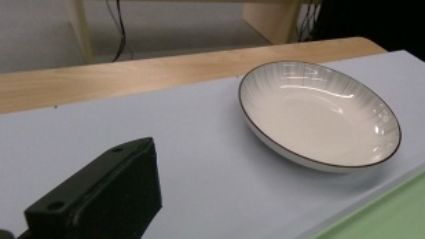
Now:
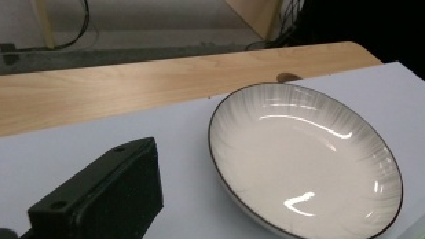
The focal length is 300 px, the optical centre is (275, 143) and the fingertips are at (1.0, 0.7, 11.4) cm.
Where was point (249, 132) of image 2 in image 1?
[270, 98]
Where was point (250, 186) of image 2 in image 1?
[274, 133]
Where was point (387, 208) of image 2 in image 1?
[388, 144]
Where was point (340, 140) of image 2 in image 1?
[348, 104]
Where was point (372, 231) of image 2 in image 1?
[377, 159]
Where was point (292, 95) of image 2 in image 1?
[305, 70]
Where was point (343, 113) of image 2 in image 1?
[350, 83]
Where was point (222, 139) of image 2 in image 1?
[249, 101]
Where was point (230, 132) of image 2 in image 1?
[255, 97]
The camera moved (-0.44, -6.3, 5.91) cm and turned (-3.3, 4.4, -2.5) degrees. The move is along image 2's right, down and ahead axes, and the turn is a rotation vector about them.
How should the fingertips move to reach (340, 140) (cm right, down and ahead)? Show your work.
Match in image 1: (348, 104)
Lens distortion: small
With the camera's turn undone = (348, 104) rotated by (3.3, -4.4, 2.5) degrees = (327, 90)
Shift in y = 90 - 140 = -50 px
Pixels from centre = 90 - 143 = -53 px
Depth = (focal length * move down - pixels from centre * move ahead) / shift = (300 * (-6.3) - (-53) * 5.91) / (-50) = (-1890 - (-313.23)) / (-50) = -1576.77 / (-50) = 31.5 cm
Right of the camera = (x - centre x) * depth / focal length = (340 - 275) * 31.5 / 300 = 6.8 cm
Down from the camera = (y - centre y) * depth / focal length = (140 - 143) * 31.5 / 300 = -0.3 cm
From the fingertips = (right, down, depth) - fingertips = (6.8, -0.3, 31.5) - (1.0, 0.7, 11.4) = (5.8, -1.0, 20.1) cm
Between the fingers? no
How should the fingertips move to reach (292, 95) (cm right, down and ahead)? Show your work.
Match in image 1: (305, 70)
Lens distortion: small
With the camera's turn undone = (305, 70) rotated by (3.3, -4.4, 2.5) degrees = (286, 53)
Shift in y = 53 - 95 = -42 px
Pixels from centre = 53 - 143 = -90 px
Depth = (focal length * move down - pixels from centre * move ahead) / shift = (300 * (-6.3) - (-90) * 5.91) / (-42) = (-1890 - (-531.9)) / (-42) = -1358.1 / (-42) = 32.3 cm
Right of the camera = (x - centre x) * depth / focal length = (292 - 275) * 32.3 / 300 = 1.8 cm
Down from the camera = (y - centre y) * depth / focal length = (95 - 143) * 32.3 / 300 = -5.2 cm
From the fingertips = (right, down, depth) - fingertips = (1.8, -5.2, 32.3) - (1.0, 0.7, 11.4) = (0.8, -5.9, 20.9) cm
Between the fingers? no
